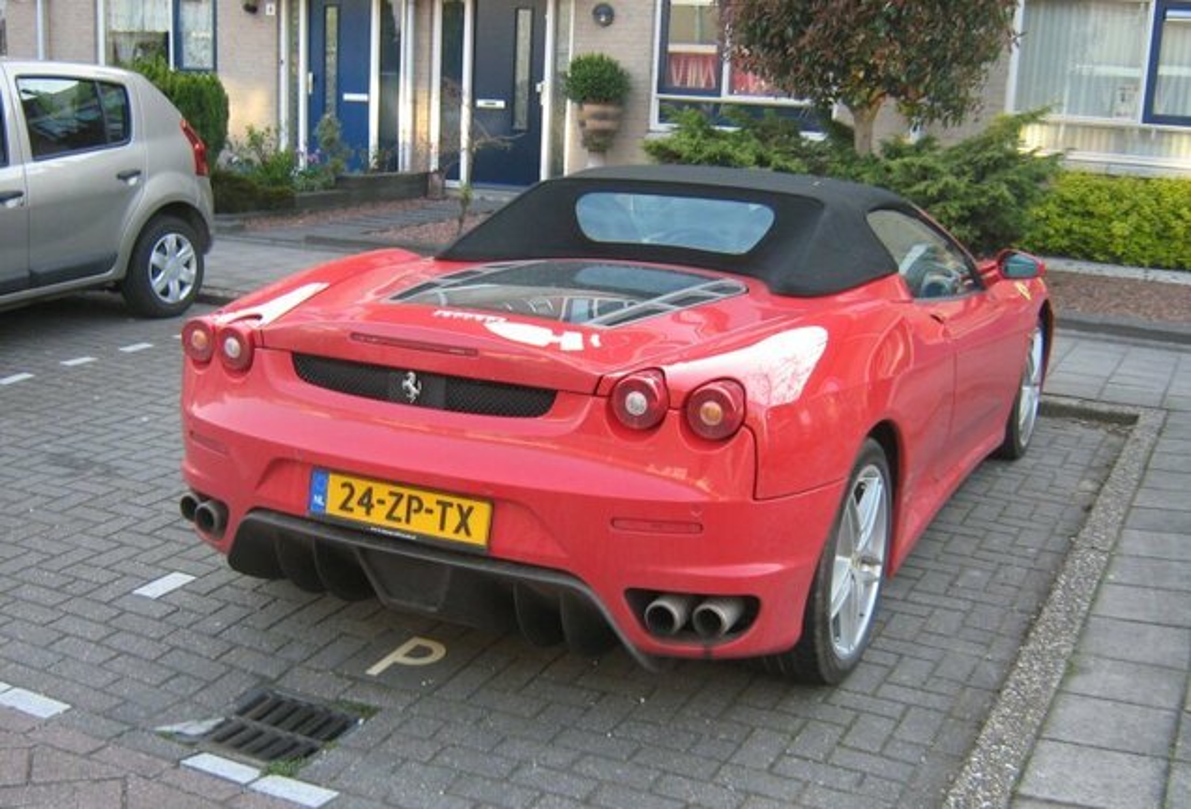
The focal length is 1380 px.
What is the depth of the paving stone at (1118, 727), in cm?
384.4
